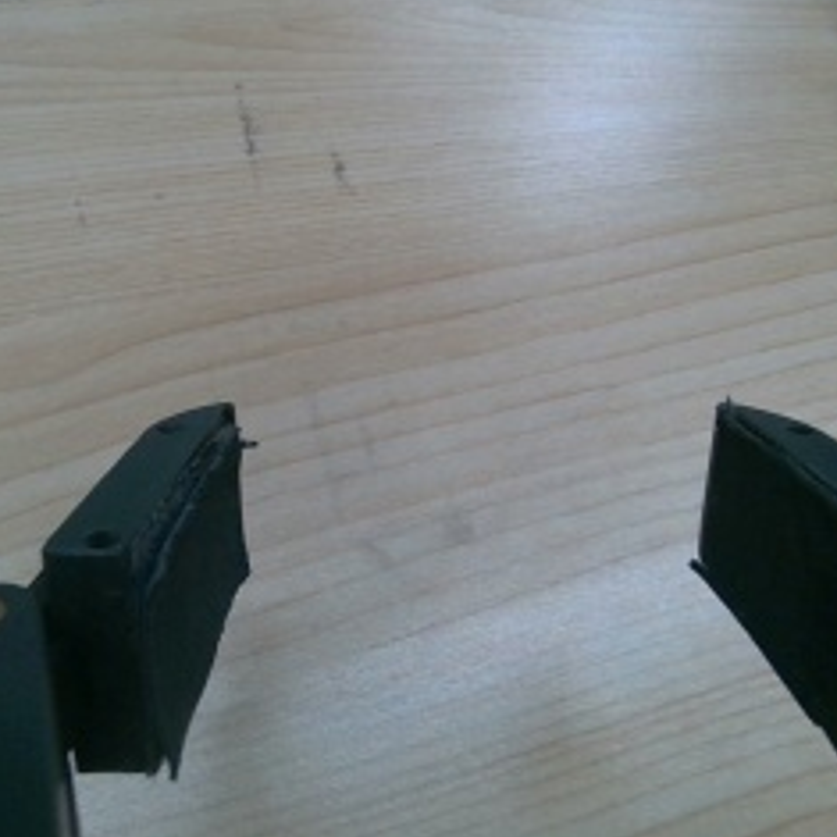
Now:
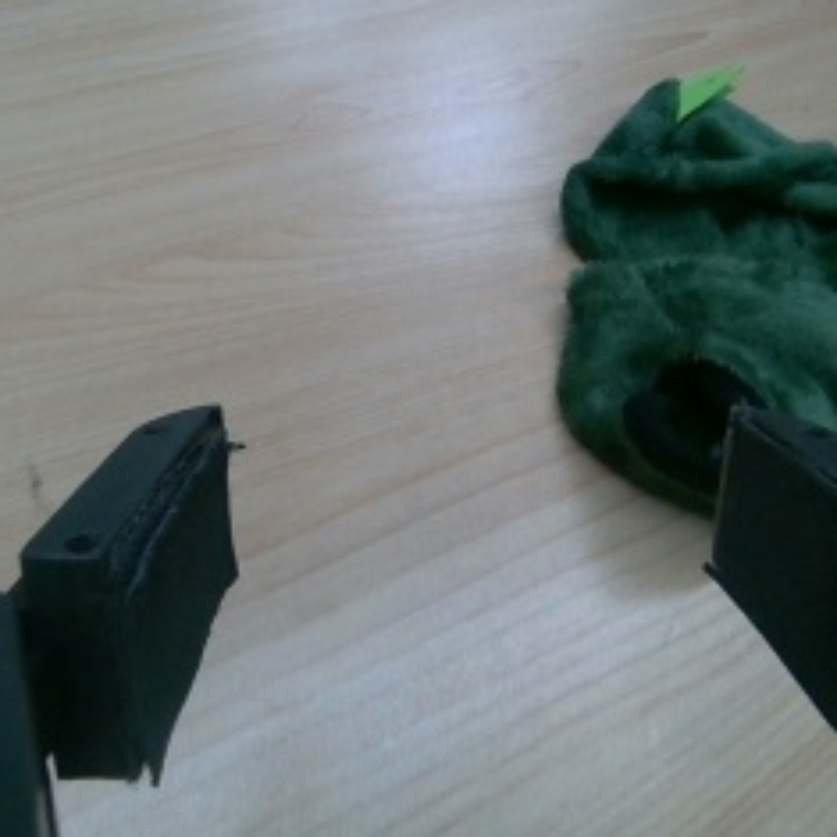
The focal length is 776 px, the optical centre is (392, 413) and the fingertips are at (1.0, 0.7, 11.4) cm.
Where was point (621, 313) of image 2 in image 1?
out of view
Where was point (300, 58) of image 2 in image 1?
out of view
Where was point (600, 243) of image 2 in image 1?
out of view
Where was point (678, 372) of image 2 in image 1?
out of view
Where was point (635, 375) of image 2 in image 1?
out of view
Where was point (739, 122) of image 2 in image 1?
out of view
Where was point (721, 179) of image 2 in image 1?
out of view
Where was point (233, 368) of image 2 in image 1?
[526, 104]
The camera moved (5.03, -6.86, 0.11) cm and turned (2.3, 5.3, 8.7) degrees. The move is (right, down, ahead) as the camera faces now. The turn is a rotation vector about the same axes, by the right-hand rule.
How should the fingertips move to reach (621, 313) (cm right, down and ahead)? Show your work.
In image 1: out of view, so can't triangulate
Estimated depth ≈ 22.3 cm
Right of the camera = (x - centre x) · depth / focal length = (621 - 392) · 22.3 / 776 = 6.6 cm
Down from the camera = (y - centre y) · depth / focal length = (313 - 413) · 22.3 / 776 = -2.9 cm
From the fingertips = (right, down, depth) - fingertips = (6.6, -2.9, 22.3) - (1.0, 0.7, 11.4) = (5.6, -3.6, 10.9) cm
Between the fingers? no
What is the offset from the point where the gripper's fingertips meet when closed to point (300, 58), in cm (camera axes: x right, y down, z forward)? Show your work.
In image 1: out of view, so can't triangulate
Estimated depth ≈ 31.4 cm
Right of the camera = (x - centre x) · depth / focal length = (300 - 392) · 31.4 / 776 = -3.7 cm
Down from the camera = (y - centre y) · depth / focal length = (58 - 413) · 31.4 / 776 = -14.4 cm
From the fingertips = (right, down, depth) - fingertips = (-3.7, -14.4, 31.4) - (1.0, 0.7, 11.4) = (-4.7, -15.1, 20.0) cm
Between the fingers? no
